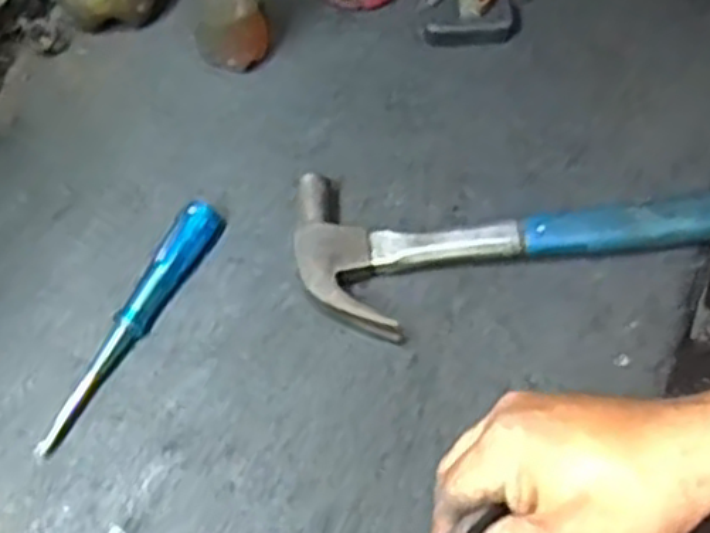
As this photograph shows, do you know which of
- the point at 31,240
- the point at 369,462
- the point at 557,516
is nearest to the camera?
the point at 557,516

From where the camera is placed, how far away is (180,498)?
626 millimetres

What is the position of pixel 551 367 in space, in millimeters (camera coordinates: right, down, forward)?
(132, 68, 658)

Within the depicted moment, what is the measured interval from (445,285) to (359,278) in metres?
0.062

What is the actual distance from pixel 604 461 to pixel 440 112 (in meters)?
0.387

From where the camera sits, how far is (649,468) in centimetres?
43.1

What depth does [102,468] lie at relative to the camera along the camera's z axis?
25.09 inches

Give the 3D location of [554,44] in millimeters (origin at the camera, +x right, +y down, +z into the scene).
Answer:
(159, -176, 781)

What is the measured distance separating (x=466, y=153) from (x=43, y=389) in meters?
0.350

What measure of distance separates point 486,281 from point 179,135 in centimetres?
25.8

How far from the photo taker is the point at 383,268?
678mm

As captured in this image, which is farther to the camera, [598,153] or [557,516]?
[598,153]

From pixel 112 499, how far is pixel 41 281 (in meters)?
0.167

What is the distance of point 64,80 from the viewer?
780 mm

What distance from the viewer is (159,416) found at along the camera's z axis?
65.2cm

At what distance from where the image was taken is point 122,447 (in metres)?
0.644

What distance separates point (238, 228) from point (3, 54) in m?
0.246

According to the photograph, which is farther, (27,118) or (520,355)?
(27,118)

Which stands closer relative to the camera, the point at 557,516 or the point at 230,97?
the point at 557,516

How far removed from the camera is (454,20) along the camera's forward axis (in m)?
0.781

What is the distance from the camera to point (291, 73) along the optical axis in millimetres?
779

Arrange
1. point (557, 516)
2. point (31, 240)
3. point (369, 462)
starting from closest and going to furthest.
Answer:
1. point (557, 516)
2. point (369, 462)
3. point (31, 240)

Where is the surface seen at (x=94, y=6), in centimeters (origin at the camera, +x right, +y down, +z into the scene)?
(-20.5, -20.5, 77.2)
